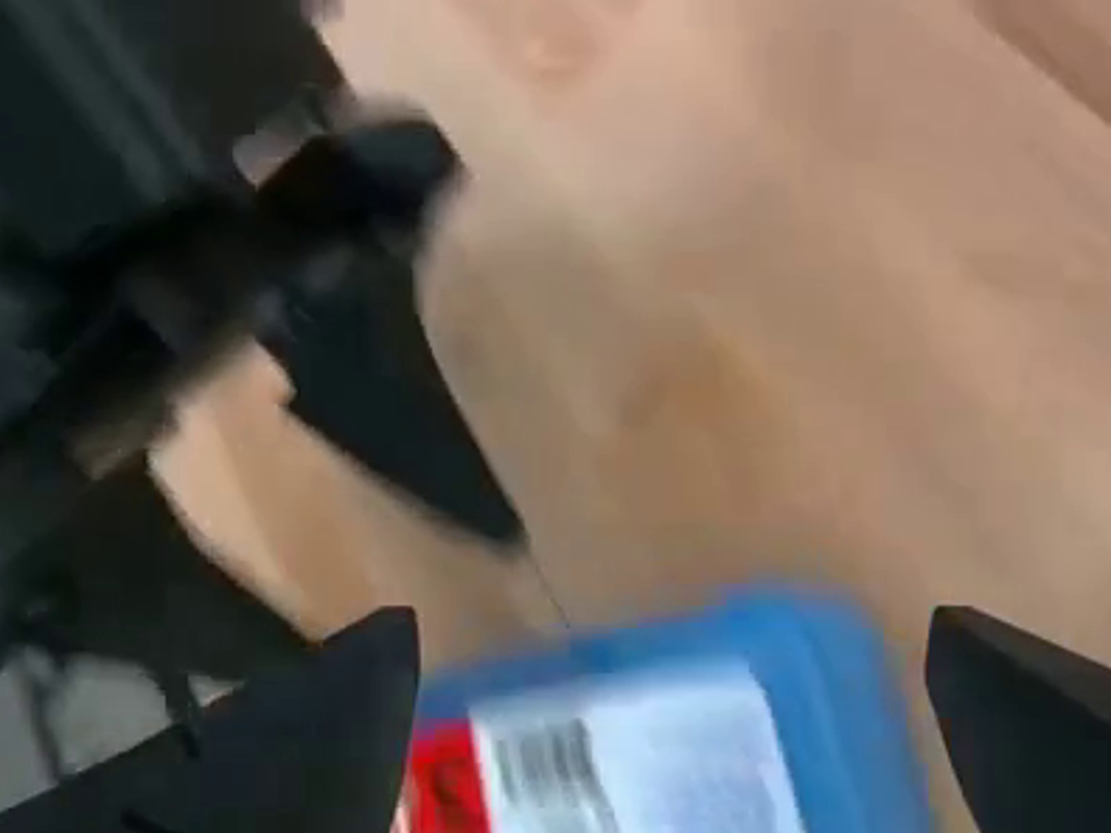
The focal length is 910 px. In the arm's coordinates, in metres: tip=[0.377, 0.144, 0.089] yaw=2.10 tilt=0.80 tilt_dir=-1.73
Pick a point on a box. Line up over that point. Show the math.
Box: pixel (657, 786)
Spot straight below the gripper: (959, 640)
Offset right in the image ≈ -0.044 m
Offset up in the image ≈ -0.028 m
Image right, in the arm's axes = (cos(yaw), sin(yaw)) = (cos(2.10), sin(2.10)) = (-0.505, 0.863)
Image up, in the arm's axes = (-sin(yaw), cos(yaw)) = (-0.863, -0.505)
Move = offset right × image right + offset up × image up = -0.044 × (-0.505, 0.863) + (-0.028) × (-0.863, -0.505) = (0.046, -0.024) m
Goal = tip + move = (0.377, 0.144) + (0.046, -0.024) = (0.423, 0.120) m
Distance to move = √(0.046² + (-0.024)²) = 0.052 m
Already lined up (within 0.02 m)? 0.052 ≥ 0.02, so no
